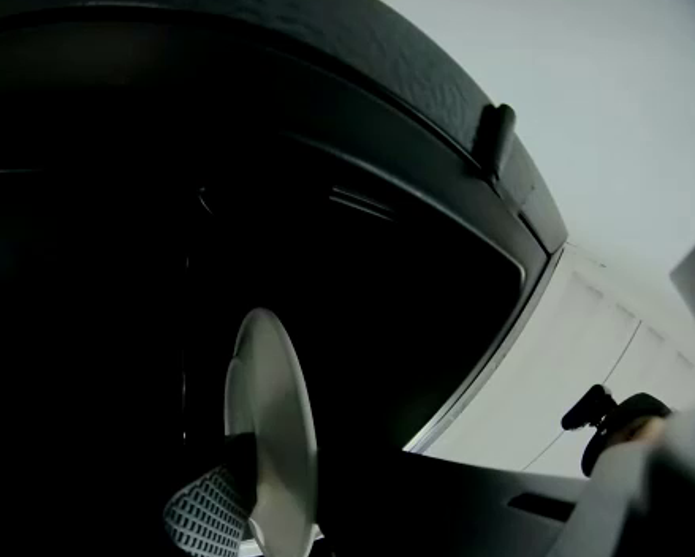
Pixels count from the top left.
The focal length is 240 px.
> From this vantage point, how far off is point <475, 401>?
Close to 1.48 m.
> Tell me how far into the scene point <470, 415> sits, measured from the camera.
About 1.49 m.
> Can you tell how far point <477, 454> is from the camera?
About 1.41 m.
